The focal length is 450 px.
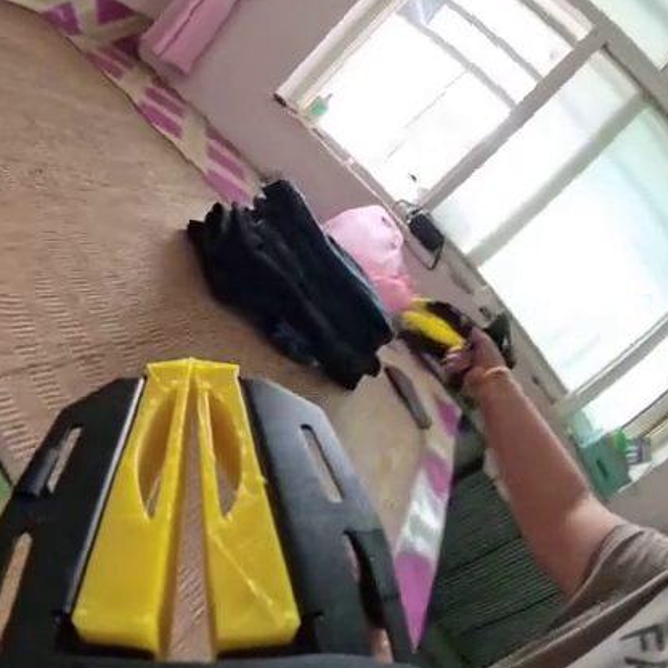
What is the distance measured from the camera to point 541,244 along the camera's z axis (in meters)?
2.69

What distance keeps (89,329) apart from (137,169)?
0.86m

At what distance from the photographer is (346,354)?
4.227 ft

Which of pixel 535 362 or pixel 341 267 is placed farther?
pixel 535 362

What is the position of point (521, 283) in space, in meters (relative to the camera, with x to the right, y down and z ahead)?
(1.163, -0.310, 2.750)

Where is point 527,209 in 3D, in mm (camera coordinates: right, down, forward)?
(1204, -740, 2667)

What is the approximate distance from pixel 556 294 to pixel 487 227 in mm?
581

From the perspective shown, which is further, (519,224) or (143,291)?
(519,224)

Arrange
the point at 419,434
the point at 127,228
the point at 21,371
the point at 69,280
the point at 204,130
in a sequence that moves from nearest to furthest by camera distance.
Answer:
1. the point at 21,371
2. the point at 69,280
3. the point at 127,228
4. the point at 419,434
5. the point at 204,130

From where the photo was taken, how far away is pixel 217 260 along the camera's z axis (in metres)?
1.17

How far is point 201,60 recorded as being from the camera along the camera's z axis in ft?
8.73

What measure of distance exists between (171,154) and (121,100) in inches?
16.97

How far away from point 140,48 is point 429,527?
335.4 centimetres

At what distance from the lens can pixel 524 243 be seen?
8.898ft

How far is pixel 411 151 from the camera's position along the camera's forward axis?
2.78 meters

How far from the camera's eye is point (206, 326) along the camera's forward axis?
98.8 cm

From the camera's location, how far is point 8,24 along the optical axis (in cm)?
142.0

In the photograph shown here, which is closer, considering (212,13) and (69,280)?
(69,280)

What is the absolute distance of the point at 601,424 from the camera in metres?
2.71

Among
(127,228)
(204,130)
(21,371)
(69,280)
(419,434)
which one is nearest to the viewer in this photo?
(21,371)

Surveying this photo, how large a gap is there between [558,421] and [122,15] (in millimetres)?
3817

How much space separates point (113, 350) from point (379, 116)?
2597 millimetres

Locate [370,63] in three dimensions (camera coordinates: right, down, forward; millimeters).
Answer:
(329, -1736, 2712)
